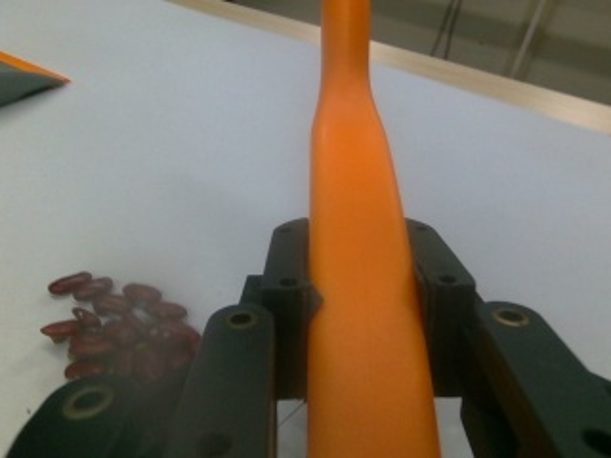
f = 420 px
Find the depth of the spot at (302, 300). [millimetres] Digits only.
77
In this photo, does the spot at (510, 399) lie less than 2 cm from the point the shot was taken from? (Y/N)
N
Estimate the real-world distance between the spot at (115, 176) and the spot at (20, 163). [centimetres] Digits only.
5.6
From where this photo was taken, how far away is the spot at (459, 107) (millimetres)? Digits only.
301
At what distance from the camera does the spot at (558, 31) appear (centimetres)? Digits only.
114.8
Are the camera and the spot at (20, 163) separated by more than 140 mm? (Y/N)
Y
